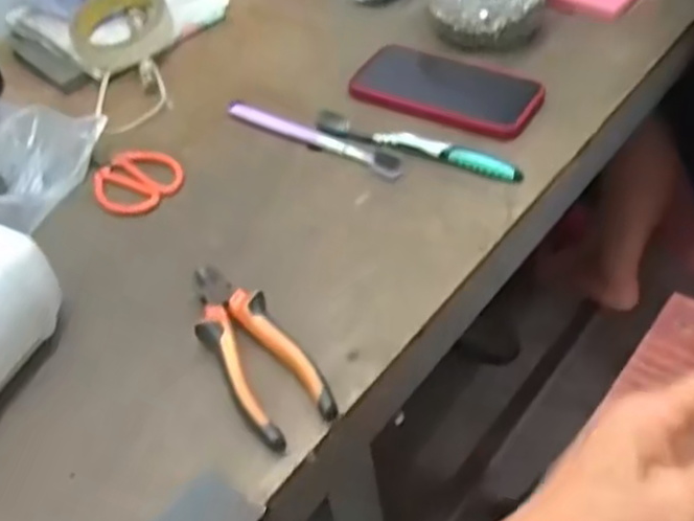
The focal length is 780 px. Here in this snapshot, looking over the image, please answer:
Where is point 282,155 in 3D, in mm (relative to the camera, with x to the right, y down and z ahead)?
(-54, -89, 659)

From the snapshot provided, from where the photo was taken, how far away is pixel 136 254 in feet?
1.961

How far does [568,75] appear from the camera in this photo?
27.57 inches

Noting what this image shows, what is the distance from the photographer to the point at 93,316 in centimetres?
55.6

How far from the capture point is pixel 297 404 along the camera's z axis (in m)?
0.489

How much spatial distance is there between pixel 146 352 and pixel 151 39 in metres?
0.364

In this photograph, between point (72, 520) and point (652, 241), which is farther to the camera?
point (652, 241)

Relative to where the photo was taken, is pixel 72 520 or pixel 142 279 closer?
pixel 72 520

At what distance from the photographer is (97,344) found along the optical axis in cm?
54.0

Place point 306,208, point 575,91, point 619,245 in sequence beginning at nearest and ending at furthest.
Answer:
point 306,208
point 575,91
point 619,245

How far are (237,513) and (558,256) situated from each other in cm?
102.2

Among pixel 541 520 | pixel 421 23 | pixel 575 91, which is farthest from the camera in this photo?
pixel 421 23

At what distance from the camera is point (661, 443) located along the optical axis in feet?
1.087

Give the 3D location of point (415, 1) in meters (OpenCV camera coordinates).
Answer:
(0.070, -0.263, 0.789)

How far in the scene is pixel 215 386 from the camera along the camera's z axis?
0.509 m

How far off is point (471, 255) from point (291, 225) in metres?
0.144

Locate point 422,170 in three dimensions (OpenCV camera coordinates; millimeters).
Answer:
(61, -73, 629)

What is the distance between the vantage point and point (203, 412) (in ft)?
1.636

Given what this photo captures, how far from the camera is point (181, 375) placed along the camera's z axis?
0.518 m

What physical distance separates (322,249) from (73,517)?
0.825ft

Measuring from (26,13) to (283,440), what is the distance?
584mm

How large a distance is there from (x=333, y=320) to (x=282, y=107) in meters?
0.248
